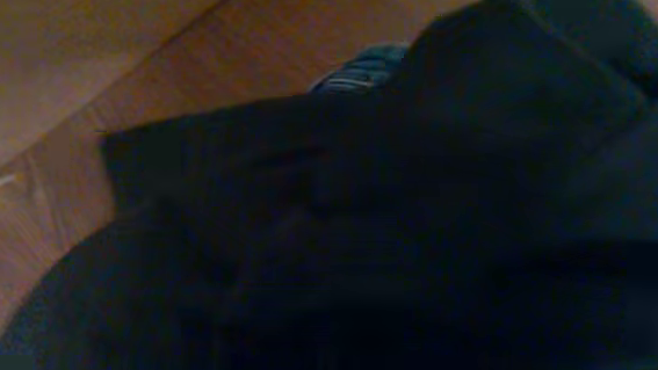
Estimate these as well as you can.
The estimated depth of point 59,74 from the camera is twenty-three centimetres.
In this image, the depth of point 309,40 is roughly twenty-seven centimetres.
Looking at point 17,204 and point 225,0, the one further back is point 225,0.
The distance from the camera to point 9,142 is twenty-three centimetres.
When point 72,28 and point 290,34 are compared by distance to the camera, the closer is point 72,28.
